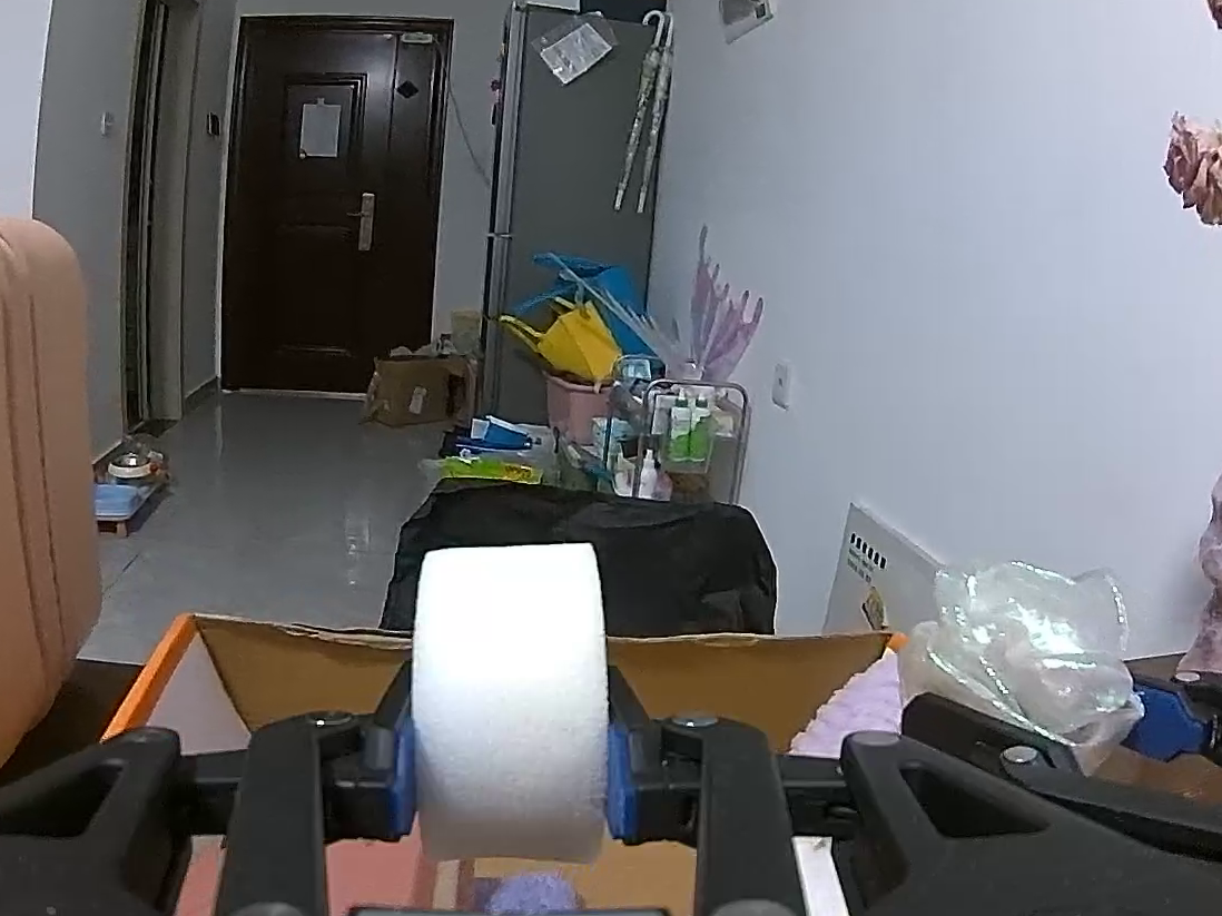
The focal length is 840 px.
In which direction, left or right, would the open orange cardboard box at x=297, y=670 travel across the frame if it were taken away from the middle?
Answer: Left.
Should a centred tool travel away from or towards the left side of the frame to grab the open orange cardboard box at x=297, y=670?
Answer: Towards.
